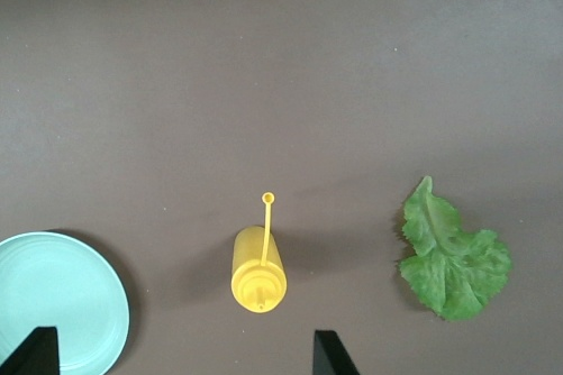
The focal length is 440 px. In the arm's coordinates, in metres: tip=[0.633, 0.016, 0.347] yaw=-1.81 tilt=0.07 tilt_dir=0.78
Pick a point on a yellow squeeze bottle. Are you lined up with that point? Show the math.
Yellow squeeze bottle: pixel (259, 275)
Where the gripper would land: (224, 208)
Offset right in the picture ≈ 0.035 m
Offset up in the picture ≈ -0.037 m
Picture right, in the arm's axes = (cos(yaw), sin(yaw)) = (cos(-1.81), sin(-1.81)) = (-0.237, -0.972)
Picture up, in the arm's axes = (-sin(yaw), cos(yaw)) = (0.972, -0.237)
Move = offset right × picture right + offset up × picture up = 0.035 × (-0.237, -0.972) + (-0.037) × (0.972, -0.237) = (-0.044, -0.025) m
Goal = tip + move = (0.633, 0.016) + (-0.044, -0.025) = (0.589, -0.009) m
Length of the move = √((-0.044)² + (-0.025)²) = 0.051 m
Lined up (within 0.02 m)? 0.051 ≥ 0.02, so no
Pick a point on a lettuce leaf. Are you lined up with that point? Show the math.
Lettuce leaf: pixel (459, 268)
Where the gripper would land: (224, 208)
Offset right in the picture ≈ 0.269 m
Offset up in the picture ≈ -0.069 m
Picture right, in the arm's axes = (cos(yaw), sin(yaw)) = (cos(-1.81), sin(-1.81)) = (-0.237, -0.972)
Picture up, in the arm's axes = (-sin(yaw), cos(yaw)) = (0.972, -0.237)
Move = offset right × picture right + offset up × picture up = 0.269 × (-0.237, -0.972) + (-0.069) × (0.972, -0.237) = (-0.131, -0.245) m
Goal = tip + move = (0.633, 0.016) + (-0.131, -0.245) = (0.502, -0.229) m
Length of the move = √((-0.131)² + (-0.245)²) = 0.278 m
Lined up (within 0.02 m)? 0.278 ≥ 0.02, so no
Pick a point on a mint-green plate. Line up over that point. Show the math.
Mint-green plate: pixel (39, 277)
Where the gripper would land: (224, 208)
Offset right in the picture ≈ -0.226 m
Offset up in the picture ≈ -0.084 m
Picture right, in the arm's axes = (cos(yaw), sin(yaw)) = (cos(-1.81), sin(-1.81)) = (-0.237, -0.972)
Picture up, in the arm's axes = (-sin(yaw), cos(yaw)) = (0.972, -0.237)
Move = offset right × picture right + offset up × picture up = -0.226 × (-0.237, -0.972) + (-0.084) × (0.972, -0.237) = (-0.028, 0.240) m
Goal = tip + move = (0.633, 0.016) + (-0.028, 0.240) = (0.605, 0.256) m
Length of the move = √((-0.028)² + 0.240²) = 0.242 m
Already lined up (within 0.02 m)? 0.242 ≥ 0.02, so no
